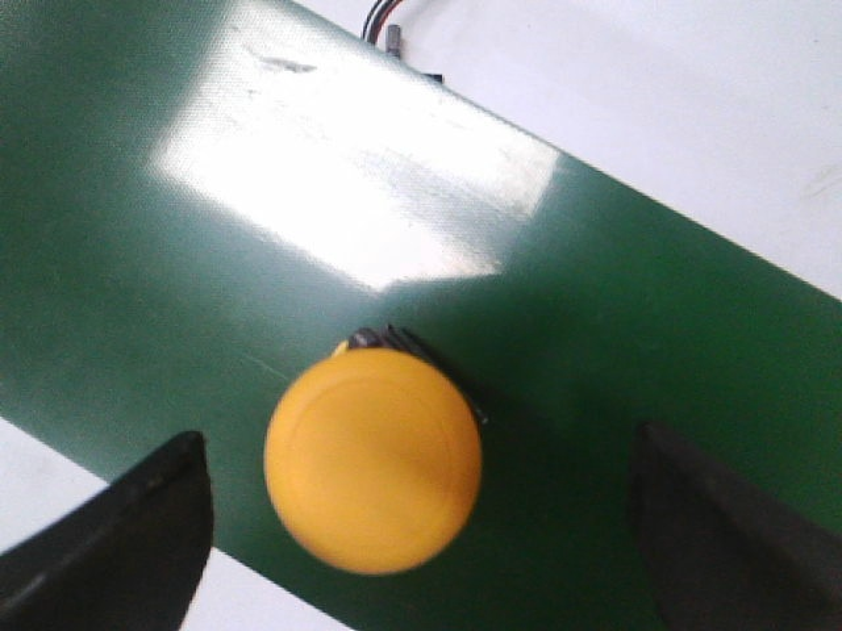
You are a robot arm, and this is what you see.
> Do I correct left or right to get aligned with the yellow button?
left
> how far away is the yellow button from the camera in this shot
11.7 cm
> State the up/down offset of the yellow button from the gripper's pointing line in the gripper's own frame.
0.2 cm up
